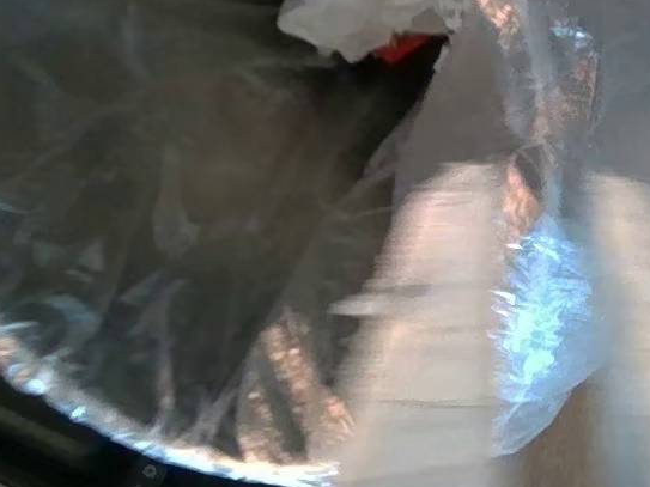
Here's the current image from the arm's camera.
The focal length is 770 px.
Q: Judge whether point (48, 482) lies more than 29 cm away from the camera. Reply YES or NO.
A: YES.
Q: what is distance of point (127, 407) to the camera
Answer in centimetres. Roughly is fine. Reply in plain English.
A: I'd say 21 cm.
Q: In this picture, how far from the camera is point (568, 482) in centimetres? Roughly is fine. Reply in plain English.
A: Roughly 57 cm.
Q: How much farther than point (48, 324) is point (116, 31) from the camera in centimetres? Roughly is fine. Reply in plain English.
A: Close to 5 cm.
Q: How far off is point (110, 187) from whoever took this picture in centimetres? Roughly is fine. Reply in plain English.
A: About 25 cm.
